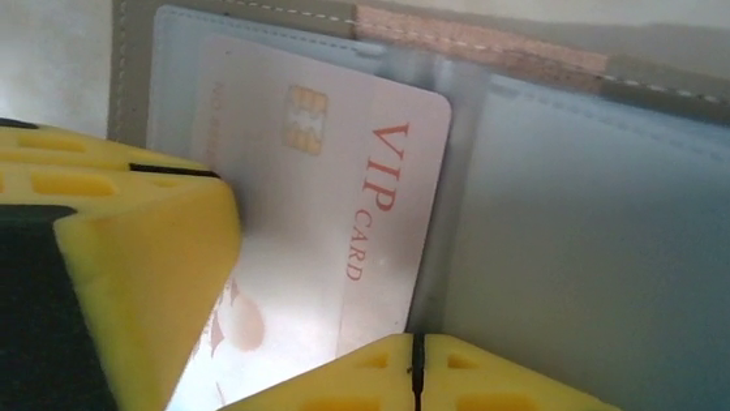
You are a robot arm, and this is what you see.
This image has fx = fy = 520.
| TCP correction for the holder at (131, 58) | 2.6 inches left, 1.7 inches up |
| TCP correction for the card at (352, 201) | 0.5 inches left, 0.9 inches up |
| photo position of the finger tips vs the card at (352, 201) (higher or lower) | lower |
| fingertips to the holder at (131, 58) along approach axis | 1.9 inches |
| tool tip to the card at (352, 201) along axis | 0.7 inches |
